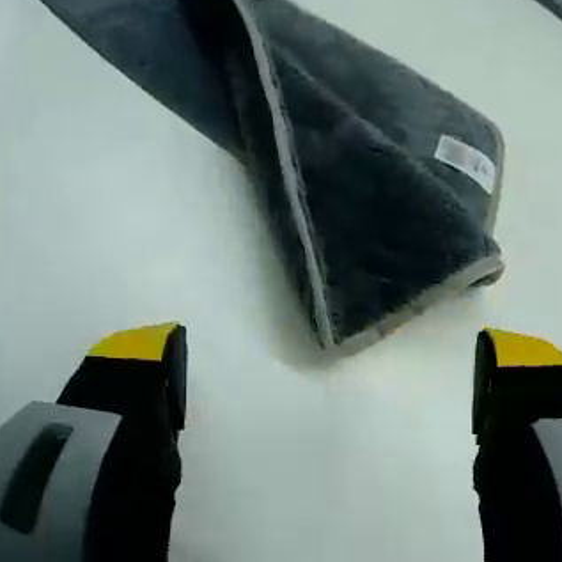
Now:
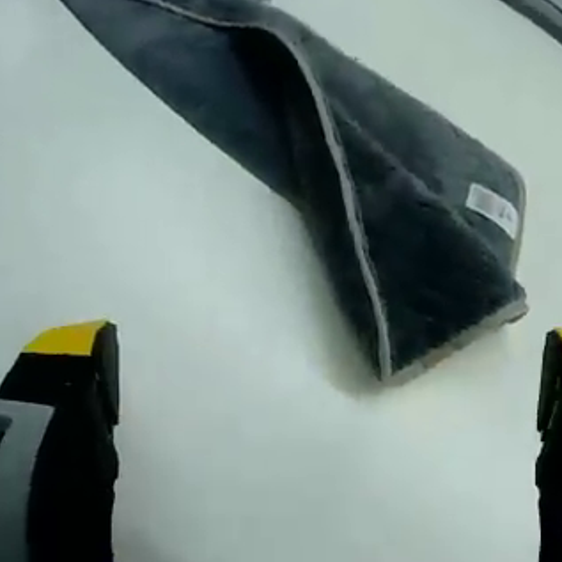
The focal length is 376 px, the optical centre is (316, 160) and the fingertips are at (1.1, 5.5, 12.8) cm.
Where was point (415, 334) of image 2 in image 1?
[368, 296]
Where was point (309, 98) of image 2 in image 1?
[247, 42]
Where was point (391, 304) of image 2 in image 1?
[332, 258]
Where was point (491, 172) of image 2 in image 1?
[465, 124]
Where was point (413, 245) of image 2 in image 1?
[362, 193]
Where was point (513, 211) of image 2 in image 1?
[489, 165]
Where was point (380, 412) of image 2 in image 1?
[328, 383]
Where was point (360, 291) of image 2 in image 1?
[296, 242]
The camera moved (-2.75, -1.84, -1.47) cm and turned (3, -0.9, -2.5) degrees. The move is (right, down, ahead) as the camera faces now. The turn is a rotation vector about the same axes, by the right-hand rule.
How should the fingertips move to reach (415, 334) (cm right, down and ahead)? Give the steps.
In image 1: (368, 296)
Lens distortion: too large to triangulate
Depth by eye ≈ 17.5 cm
Right of the camera ≈ 5.1 cm
Down from the camera ≈ 9.0 cm
From the fingertips = (right, down, depth) − fingertips = (5.1, 9.0, 17.5) − (1.1, 5.5, 12.8) = (4.0, 3.5, 4.7) cm
Would closing now pinch that exact spot? no
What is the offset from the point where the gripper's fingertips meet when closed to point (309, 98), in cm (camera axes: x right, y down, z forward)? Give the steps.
In image 1: (247, 42)
Lens distortion: small
Without the rotation = (247, 42) rotated by (-3, 0.9, 2.5) degrees = (259, 61)
Disparity in x = 259 − 309 = -50 px
Pixels from centre = 259 − 316 = -57 px
Depth = (focal length × move right − pixels from centre × move ahead) / disparity = (376 × (-2.75) − (-57) × (-1.47)) / (-50) = (-1034 − 83.79) / (-50) = -1117.79 / (-50) = 22.4 cm
Right of the camera = (x − centre x) × depth / focal length = (309 − 316) × 22.4 / 376 = -0.4 cm
Down from the camera = (y − centre y) × depth / focal length = (98 − 160) × 22.4 / 376 = -3.7 cm
From the fingertips = (right, down, depth) − fingertips = (-0.4, -3.7, 22.4) − (1.1, 5.5, 12.8) = (-1.5, -9.2, 9.6) cm
Would closing now pinch that exact spot? no
